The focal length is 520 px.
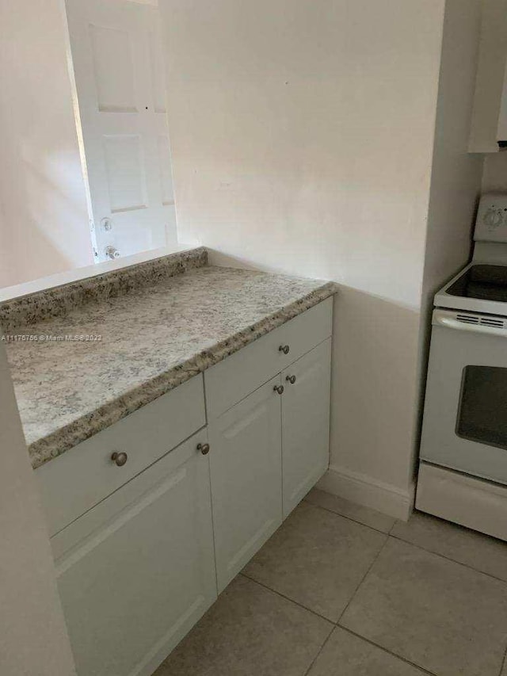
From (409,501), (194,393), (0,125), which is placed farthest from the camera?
(0,125)

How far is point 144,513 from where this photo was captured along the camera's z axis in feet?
3.76

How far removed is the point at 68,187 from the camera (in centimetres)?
308

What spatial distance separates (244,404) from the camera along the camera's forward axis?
1436mm

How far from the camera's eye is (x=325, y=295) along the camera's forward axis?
1734mm

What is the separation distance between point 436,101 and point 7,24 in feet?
8.89

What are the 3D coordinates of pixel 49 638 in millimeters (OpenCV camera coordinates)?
(-253, 373, 645)

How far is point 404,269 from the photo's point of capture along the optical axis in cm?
165

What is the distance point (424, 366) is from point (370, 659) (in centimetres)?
92

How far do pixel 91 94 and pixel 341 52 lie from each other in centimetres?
142

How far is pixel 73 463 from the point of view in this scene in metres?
0.95

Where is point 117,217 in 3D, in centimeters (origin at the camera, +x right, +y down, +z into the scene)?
(-71, -63, 272)

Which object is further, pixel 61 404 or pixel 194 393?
pixel 194 393

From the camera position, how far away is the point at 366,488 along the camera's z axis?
200 centimetres

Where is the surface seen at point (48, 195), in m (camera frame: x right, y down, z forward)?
(-1.26, -0.88, 3.20)

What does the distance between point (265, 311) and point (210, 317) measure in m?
0.16

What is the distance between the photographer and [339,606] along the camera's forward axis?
5.30 ft

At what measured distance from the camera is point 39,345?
1303 mm

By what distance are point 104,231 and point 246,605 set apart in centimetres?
188

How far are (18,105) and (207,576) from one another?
2.97 meters

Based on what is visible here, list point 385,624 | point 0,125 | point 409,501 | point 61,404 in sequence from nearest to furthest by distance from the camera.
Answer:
point 61,404
point 385,624
point 409,501
point 0,125

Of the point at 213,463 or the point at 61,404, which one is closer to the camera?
the point at 61,404

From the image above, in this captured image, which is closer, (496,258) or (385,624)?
(385,624)
